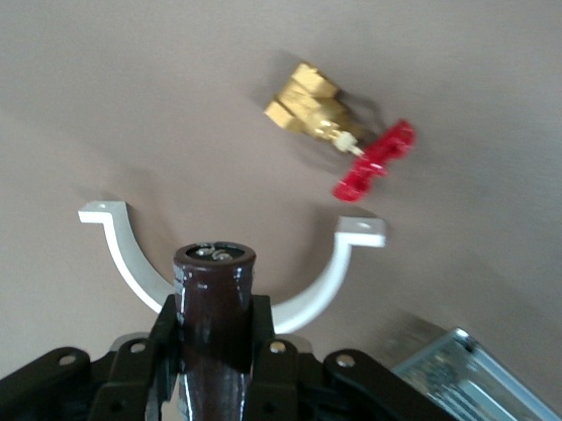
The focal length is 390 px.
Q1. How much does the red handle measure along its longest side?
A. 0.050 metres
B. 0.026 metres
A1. A

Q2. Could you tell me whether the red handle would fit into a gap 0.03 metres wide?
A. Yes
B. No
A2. A

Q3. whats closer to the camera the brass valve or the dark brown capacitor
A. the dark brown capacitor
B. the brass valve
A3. A

